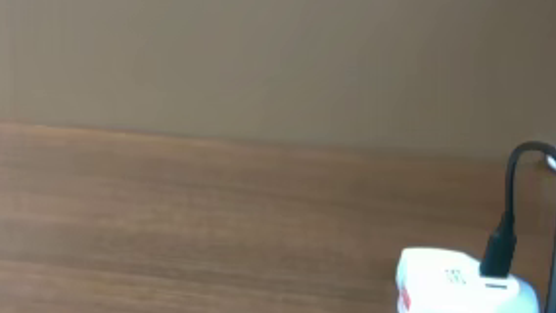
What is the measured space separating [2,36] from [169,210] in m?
0.256

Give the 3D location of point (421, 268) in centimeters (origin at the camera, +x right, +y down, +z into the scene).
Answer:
(8.1, 6.4, 37.4)

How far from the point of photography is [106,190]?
524mm

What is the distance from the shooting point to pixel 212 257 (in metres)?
0.454

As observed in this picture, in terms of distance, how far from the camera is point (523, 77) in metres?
0.637

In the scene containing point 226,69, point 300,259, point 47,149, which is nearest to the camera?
point 300,259

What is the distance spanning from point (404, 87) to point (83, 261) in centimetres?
35.7

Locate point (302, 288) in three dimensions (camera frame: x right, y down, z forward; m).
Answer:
(0.015, 0.090, 0.436)

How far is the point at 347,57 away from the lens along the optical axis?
24.41 inches

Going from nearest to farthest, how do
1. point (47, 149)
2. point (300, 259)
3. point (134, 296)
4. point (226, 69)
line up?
point (134, 296) < point (300, 259) < point (47, 149) < point (226, 69)

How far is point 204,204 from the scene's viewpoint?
523 millimetres

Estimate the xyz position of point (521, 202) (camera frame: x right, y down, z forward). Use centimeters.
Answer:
(21.4, 4.1, 58.8)

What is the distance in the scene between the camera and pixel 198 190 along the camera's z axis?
54.2cm

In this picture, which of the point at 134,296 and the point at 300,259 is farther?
the point at 300,259

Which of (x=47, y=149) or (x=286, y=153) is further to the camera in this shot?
(x=286, y=153)

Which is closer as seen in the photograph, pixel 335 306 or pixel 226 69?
pixel 335 306

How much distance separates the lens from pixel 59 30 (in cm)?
59.4

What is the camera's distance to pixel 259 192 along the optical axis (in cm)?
55.1

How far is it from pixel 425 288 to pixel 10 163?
0.377 meters

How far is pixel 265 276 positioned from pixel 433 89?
0.960ft

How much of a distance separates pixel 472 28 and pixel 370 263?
268 millimetres

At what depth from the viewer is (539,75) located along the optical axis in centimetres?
63.6

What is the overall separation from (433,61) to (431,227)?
17.9 centimetres
